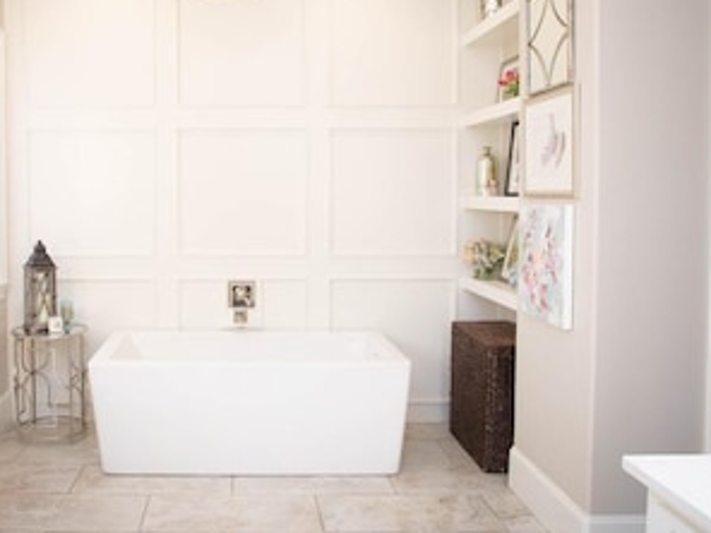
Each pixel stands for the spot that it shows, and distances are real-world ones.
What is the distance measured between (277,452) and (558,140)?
6.17 ft

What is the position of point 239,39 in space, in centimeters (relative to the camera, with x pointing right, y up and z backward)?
(-68, 131, -397)

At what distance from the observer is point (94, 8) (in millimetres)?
3814

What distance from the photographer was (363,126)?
163 inches

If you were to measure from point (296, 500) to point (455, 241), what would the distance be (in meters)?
1.82

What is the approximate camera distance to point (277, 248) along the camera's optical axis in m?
4.13

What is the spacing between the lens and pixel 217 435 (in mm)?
3390

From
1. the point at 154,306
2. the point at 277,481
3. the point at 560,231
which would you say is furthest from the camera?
the point at 154,306

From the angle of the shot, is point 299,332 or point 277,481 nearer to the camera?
point 277,481

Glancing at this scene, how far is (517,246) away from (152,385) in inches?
71.4

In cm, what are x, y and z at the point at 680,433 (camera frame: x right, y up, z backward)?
(114, -59, -284)

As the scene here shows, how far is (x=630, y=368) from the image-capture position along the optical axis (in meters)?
2.78

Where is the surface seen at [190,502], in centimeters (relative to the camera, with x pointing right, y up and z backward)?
(-74, -105, -310)

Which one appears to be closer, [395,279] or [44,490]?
[44,490]

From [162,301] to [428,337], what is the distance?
62.2 inches

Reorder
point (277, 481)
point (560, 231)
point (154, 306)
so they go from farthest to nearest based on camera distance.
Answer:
point (154, 306) → point (277, 481) → point (560, 231)

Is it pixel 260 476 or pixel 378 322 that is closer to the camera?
pixel 260 476

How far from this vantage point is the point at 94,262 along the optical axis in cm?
395

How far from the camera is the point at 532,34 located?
3.16 meters

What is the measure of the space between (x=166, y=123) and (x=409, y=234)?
1.55 m

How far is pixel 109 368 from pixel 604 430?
6.90ft

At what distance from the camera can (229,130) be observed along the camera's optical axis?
4.01 m

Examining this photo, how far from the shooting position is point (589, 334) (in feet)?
9.08
